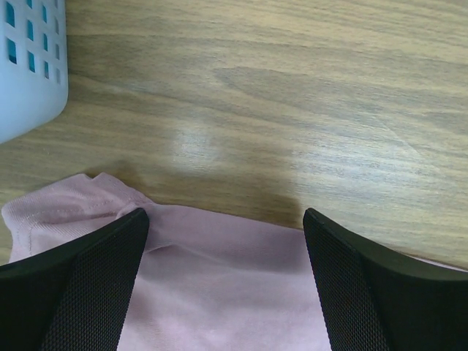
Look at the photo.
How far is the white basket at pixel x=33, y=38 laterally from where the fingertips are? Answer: Just about 6.5 centimeters left.
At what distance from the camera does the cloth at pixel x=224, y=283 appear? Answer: The cloth sits about 16.4 centimeters away.
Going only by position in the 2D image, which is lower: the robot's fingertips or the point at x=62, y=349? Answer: The point at x=62, y=349 is lower in the 2D image.
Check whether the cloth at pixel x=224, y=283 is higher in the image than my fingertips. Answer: No.
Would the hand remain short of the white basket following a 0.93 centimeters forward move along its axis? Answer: Yes.
